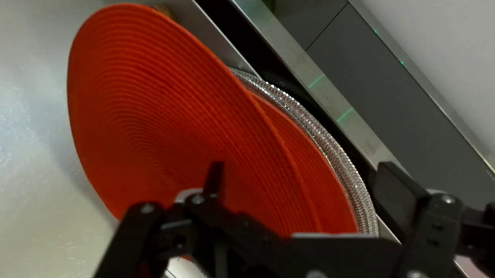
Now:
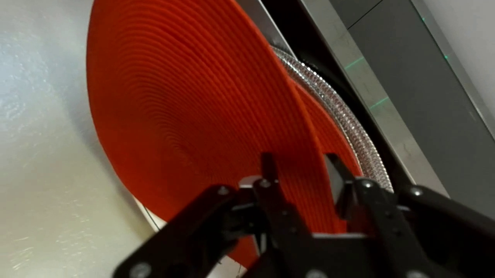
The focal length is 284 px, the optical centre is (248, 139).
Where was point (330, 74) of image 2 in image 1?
[293, 88]
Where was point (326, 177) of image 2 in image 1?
[296, 177]
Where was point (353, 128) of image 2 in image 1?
[319, 133]
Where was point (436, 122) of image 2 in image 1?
[402, 119]
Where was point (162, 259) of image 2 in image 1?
on the gripper
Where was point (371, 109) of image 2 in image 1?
[332, 114]
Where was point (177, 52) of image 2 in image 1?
[153, 86]
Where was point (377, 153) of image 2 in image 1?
[344, 153]
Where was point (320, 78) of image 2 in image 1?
[283, 92]
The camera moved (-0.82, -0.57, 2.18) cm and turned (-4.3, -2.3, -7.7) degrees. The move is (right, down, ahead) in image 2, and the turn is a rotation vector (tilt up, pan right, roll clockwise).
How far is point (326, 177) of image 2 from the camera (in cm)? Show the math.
Match in image 1: (296, 177)
Lens distortion: small
Without the rotation = (296, 177) rotated by (4.3, 2.3, 7.7) degrees = (303, 163)
Shift in x = 303 − 326 = -23 px
Pixels from centre = 303 − 248 = 55 px
Depth = (focal length × move right − pixels from centre × move ahead) ÷ shift = (284 × (-0.82) − 55 × 2.18) ÷ (-23) = (-232.88 − 119.9) ÷ (-23) = -352.78 ÷ (-23) = 15.3 cm
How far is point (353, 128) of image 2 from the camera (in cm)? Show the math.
Match in image 1: (319, 133)
Lens distortion: small
Without the rotation = (319, 133) rotated by (4.3, 2.3, 7.7) degrees = (333, 122)
Shift in x = 333 − 353 = -20 px
Pixels from centre = 333 − 248 = 85 px
Depth = (focal length × move right − pixels from centre × move ahead) ÷ shift = (284 × (-0.82) − 85 × 2.18) ÷ (-20) = (-232.88 − 185.3) ÷ (-20) = -418.18 ÷ (-20) = 20.9 cm
